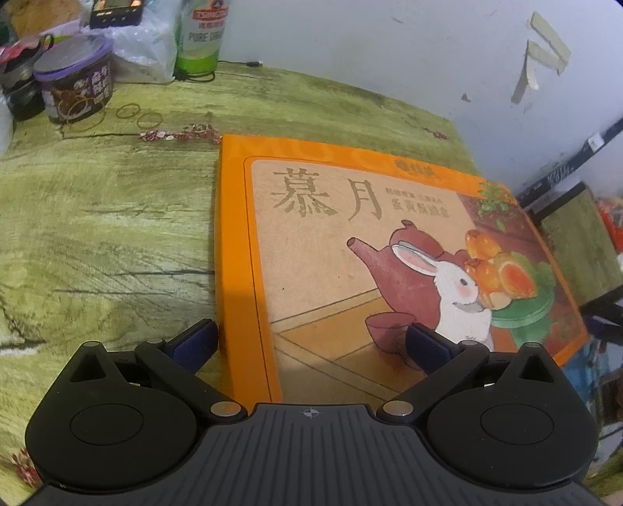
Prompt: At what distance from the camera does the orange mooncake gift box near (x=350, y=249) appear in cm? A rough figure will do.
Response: Depth: 17 centimeters.

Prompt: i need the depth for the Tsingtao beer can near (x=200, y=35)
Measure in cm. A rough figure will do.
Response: Looks like 26 centimeters.

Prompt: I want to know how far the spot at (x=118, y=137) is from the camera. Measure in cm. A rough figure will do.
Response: About 24 centimeters from the camera.

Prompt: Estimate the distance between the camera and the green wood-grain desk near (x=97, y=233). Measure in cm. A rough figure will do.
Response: The green wood-grain desk near (x=97, y=233) sits about 20 centimeters away.

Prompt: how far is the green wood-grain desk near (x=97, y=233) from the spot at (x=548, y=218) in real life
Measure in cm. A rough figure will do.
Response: Roughly 101 centimeters in a straight line.

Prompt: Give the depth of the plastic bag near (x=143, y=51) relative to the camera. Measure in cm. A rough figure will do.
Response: Approximately 24 centimeters.

